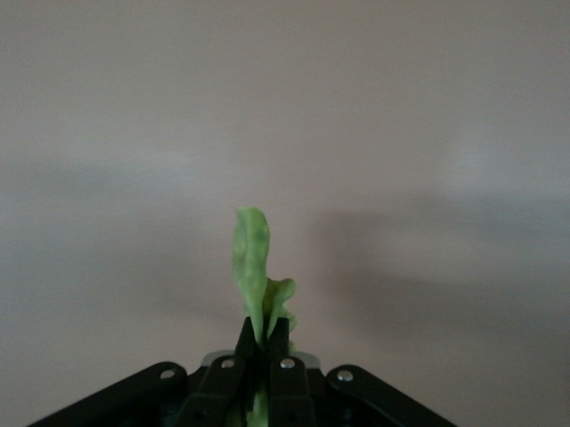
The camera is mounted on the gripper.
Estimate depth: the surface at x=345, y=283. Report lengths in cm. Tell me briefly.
The surface at x=345, y=283 sits about 29.5 centimeters away.
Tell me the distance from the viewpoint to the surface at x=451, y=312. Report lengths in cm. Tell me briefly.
28.8 centimeters from the camera.
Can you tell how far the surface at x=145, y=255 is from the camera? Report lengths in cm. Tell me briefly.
The surface at x=145, y=255 sits about 31.0 centimeters away.
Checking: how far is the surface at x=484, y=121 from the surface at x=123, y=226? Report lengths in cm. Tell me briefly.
Best guess: 32.0 centimeters.
